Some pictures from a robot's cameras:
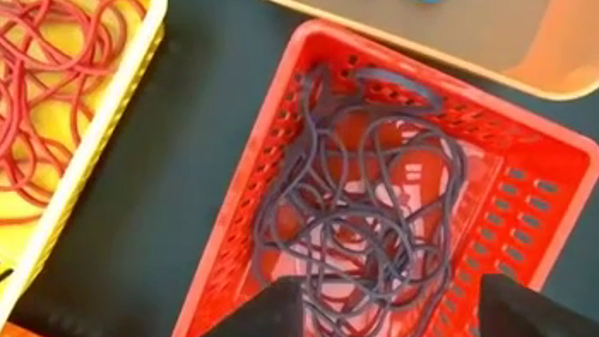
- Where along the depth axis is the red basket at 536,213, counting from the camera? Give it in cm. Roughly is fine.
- 20 cm
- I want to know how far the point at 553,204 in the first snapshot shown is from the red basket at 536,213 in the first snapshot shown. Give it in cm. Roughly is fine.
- 1 cm
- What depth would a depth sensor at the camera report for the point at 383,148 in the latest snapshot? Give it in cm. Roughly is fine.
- 24 cm
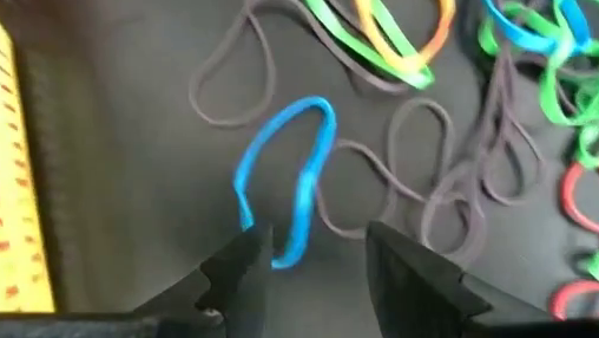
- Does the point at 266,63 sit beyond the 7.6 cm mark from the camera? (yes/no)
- yes
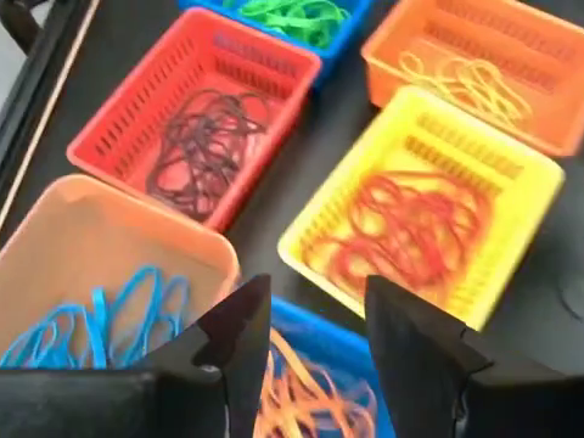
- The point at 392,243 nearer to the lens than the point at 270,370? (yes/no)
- no
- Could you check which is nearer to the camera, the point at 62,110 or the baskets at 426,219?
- the baskets at 426,219
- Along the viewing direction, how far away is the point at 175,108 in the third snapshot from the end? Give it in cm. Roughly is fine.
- 25 cm
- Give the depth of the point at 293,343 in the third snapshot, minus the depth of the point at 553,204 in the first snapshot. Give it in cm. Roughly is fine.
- 6 cm
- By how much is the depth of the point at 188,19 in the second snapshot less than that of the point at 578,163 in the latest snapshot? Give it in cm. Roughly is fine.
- 15 cm
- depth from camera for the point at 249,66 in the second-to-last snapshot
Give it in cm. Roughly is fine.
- 17 cm
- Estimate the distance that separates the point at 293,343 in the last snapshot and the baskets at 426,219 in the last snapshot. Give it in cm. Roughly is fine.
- 13 cm
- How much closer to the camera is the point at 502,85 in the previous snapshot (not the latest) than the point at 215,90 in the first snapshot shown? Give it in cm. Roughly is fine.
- 6 cm
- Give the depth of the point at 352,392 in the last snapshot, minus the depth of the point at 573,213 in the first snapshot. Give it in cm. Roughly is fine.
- 5 cm
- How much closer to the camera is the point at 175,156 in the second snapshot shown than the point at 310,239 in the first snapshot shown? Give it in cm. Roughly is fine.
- 9 cm
